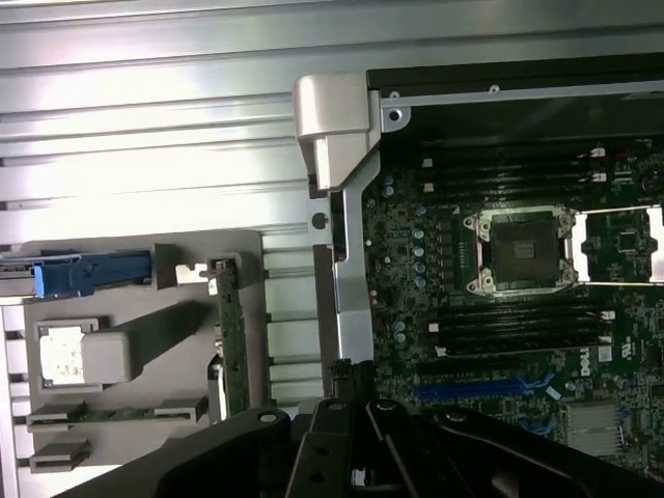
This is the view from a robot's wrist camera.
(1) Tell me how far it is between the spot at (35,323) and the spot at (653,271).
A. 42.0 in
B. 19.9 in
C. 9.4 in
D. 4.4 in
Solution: B. 19.9 in
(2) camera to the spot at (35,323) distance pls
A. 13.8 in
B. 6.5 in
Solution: A. 13.8 in
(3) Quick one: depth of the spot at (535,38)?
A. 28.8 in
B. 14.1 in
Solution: B. 14.1 in
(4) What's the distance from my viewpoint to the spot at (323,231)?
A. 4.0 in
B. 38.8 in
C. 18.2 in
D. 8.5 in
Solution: D. 8.5 in
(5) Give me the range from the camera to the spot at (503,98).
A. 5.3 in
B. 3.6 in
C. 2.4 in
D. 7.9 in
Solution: D. 7.9 in
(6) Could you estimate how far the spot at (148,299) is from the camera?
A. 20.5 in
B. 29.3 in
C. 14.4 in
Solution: C. 14.4 in
